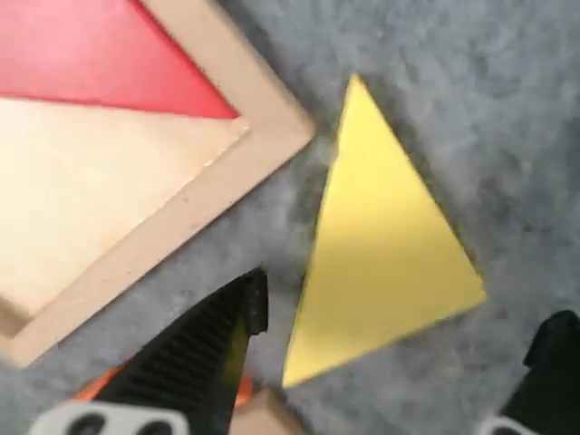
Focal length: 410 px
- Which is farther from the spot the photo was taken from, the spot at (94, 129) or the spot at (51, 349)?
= spot at (51, 349)
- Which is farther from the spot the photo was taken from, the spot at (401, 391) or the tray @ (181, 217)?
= spot at (401, 391)
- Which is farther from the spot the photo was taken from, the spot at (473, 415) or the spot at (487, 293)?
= spot at (473, 415)
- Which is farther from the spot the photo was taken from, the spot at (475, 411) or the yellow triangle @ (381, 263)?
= spot at (475, 411)
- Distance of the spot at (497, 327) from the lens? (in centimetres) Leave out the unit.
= 12.3
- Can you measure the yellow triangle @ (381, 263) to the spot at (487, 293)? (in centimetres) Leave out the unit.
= 3.0
